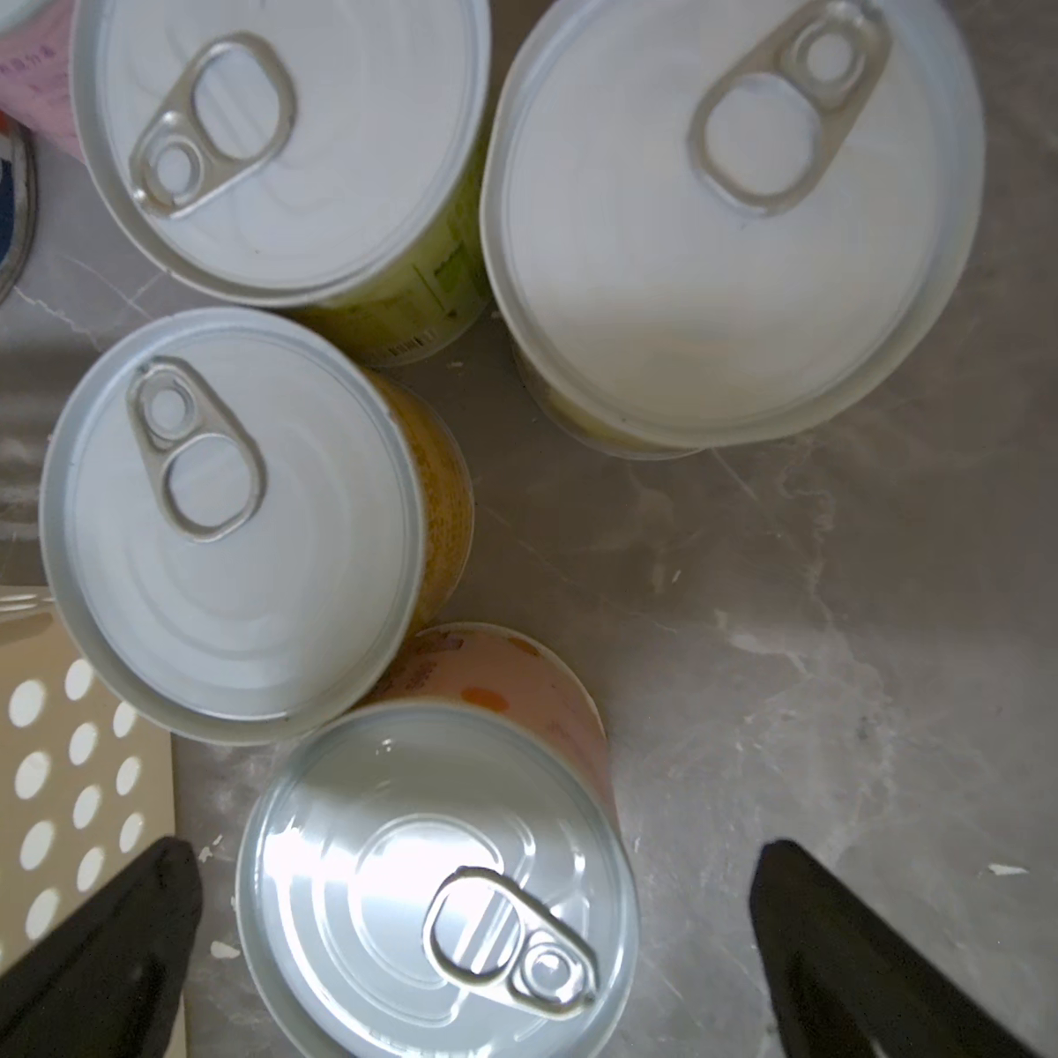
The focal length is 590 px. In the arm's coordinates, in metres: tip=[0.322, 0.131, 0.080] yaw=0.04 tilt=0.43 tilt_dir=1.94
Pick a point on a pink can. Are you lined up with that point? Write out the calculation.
Pink can: pixel (438, 915)
Going straight down, the gripper lands at: (478, 825)
Offset right in the picture ≈ -0.008 m
Offset up in the picture ≈ -0.017 m
Picture right, in the arm's axes = (cos(yaw), sin(yaw)) = (cos(0.04), sin(0.04)) = (0.999, 0.040)
Picture up, in the arm's axes = (-sin(yaw), cos(yaw)) = (-0.040, 0.999)
Move = offset right × picture right + offset up × picture up = -0.008 × (0.999, 0.040) + (-0.017) × (-0.040, 0.999) = (-0.007, -0.017) m
Goal = tip + move = (0.322, 0.131) + (-0.007, -0.017) = (0.315, 0.114) m
Distance to move = √((-0.007)² + (-0.017)²) = 0.018 m
Lined up (within 0.02 m)? 0.018 < 0.02, so yes
